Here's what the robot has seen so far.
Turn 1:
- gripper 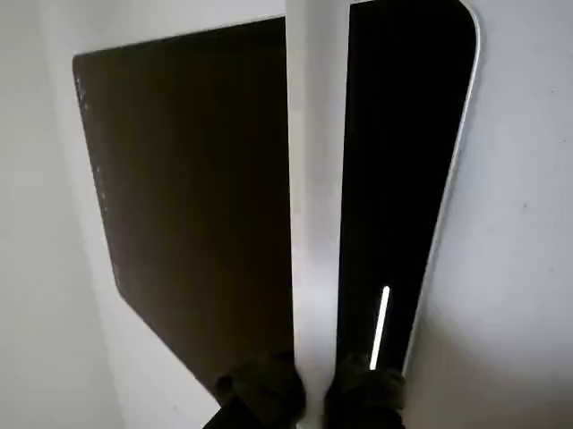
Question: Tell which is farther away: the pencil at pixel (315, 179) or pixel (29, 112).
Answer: Pixel (29, 112).

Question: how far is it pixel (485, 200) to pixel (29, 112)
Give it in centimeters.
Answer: ~40.0 centimetres.

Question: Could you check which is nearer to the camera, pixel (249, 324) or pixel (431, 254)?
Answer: Pixel (431, 254).

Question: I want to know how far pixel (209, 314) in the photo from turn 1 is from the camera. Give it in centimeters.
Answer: ~18.6 centimetres.

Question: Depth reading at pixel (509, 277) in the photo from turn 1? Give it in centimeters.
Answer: ~7.4 centimetres.

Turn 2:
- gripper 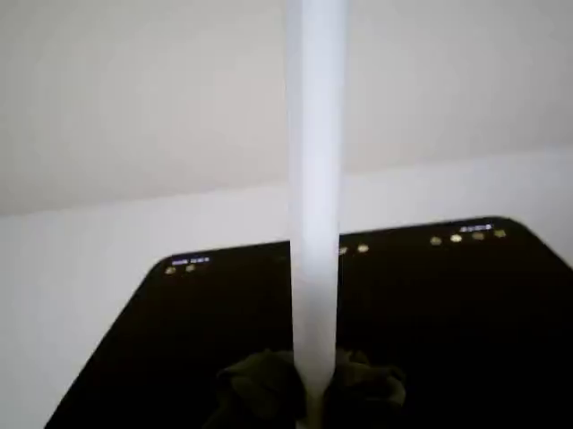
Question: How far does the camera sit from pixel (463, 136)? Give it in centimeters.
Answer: ~24.9 centimetres.

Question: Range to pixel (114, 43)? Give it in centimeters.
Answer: ~25.3 centimetres.

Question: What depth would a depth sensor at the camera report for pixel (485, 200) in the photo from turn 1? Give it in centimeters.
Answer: ~7.3 centimetres.

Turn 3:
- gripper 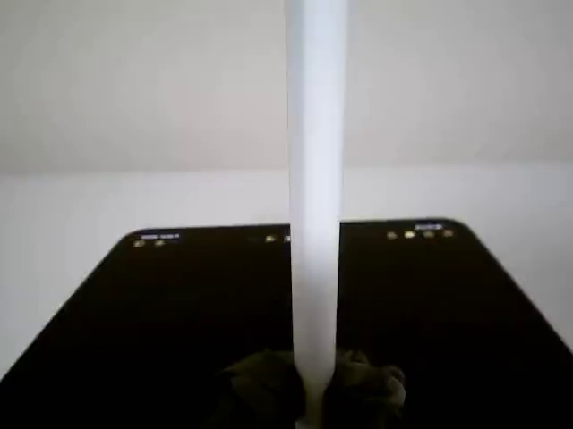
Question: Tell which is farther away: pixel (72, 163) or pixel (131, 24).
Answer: Pixel (72, 163).

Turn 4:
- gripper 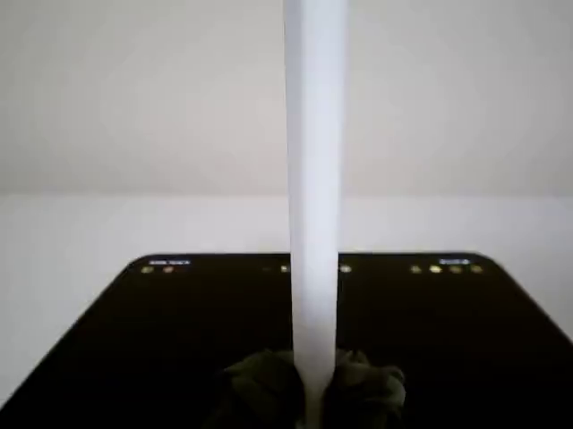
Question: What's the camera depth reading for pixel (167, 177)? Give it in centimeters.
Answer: ~29.7 centimetres.

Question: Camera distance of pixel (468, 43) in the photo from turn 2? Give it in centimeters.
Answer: ~22.5 centimetres.

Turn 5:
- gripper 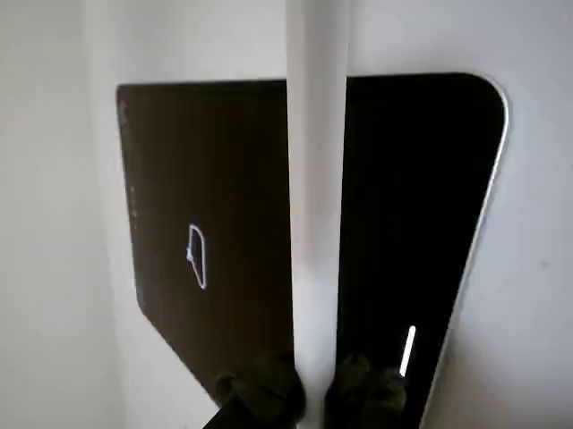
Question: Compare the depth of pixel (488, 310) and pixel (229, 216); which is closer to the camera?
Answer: Pixel (488, 310).

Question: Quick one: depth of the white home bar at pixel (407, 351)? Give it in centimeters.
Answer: ~10.4 centimetres.

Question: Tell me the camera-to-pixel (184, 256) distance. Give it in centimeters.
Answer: ~22.0 centimetres.

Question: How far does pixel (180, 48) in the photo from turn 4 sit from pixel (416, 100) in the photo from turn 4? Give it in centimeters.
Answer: ~19.7 centimetres.

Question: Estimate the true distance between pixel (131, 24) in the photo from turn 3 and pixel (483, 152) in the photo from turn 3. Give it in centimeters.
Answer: ~31.7 centimetres.

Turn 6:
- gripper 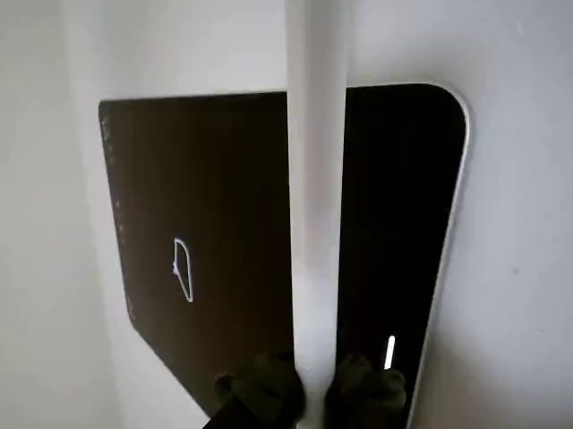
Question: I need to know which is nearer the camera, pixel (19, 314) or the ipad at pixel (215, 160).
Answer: The ipad at pixel (215, 160).

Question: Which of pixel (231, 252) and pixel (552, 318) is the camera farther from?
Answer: Pixel (231, 252).

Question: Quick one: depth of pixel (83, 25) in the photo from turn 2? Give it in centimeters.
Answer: ~25.0 centimetres.

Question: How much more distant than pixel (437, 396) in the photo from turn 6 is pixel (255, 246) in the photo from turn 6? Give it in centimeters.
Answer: ~4.4 centimetres.

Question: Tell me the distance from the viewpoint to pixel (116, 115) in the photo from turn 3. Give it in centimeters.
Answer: ~28.3 centimetres.

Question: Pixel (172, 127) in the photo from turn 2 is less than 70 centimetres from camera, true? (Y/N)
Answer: Y.

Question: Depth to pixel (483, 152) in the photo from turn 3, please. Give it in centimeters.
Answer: ~27.6 centimetres.

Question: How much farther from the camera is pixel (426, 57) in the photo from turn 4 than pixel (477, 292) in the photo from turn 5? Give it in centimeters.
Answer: 15.3 centimetres.

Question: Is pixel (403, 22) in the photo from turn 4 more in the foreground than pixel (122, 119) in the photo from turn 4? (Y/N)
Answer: Y.

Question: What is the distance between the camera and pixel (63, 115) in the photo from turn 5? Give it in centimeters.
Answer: ~33.7 centimetres.

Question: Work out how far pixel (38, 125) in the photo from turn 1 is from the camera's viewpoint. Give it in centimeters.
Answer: ~32.8 centimetres.

